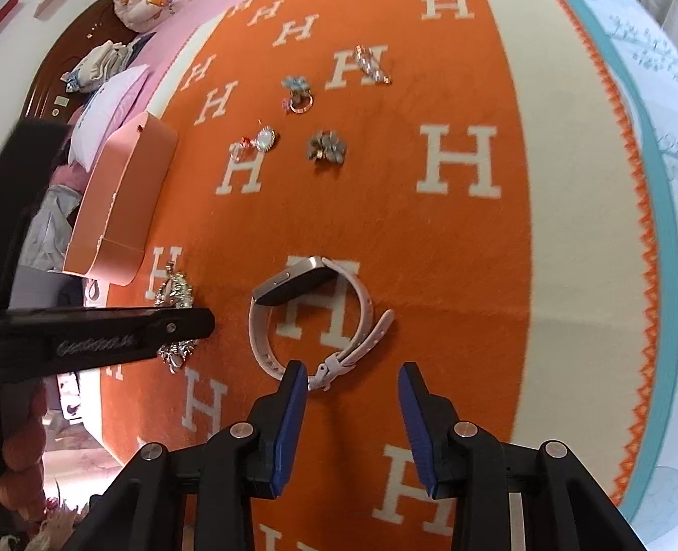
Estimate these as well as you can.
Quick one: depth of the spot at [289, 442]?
about 0.080 m

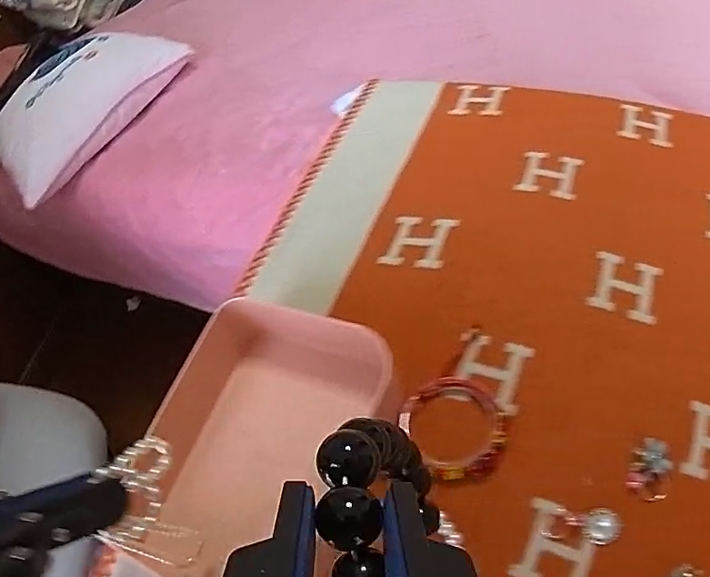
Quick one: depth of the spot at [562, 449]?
about 0.289 m

